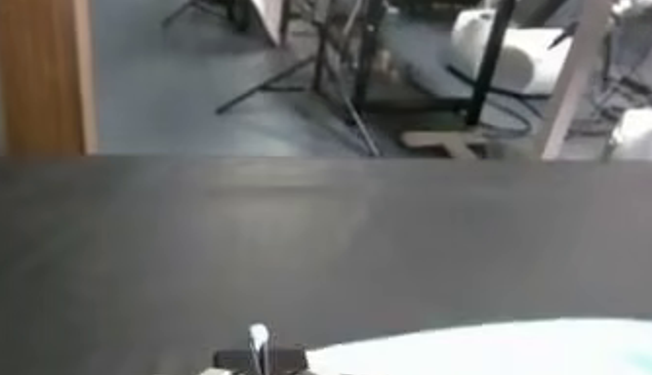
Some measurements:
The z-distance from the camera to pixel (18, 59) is 95.3 centimeters.
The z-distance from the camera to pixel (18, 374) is 30.4 centimeters.
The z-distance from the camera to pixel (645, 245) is 50.7 centimeters.
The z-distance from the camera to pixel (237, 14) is 342.9 centimeters.
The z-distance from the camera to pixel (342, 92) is 260.0 centimeters.
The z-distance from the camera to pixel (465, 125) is 263.4 centimeters.
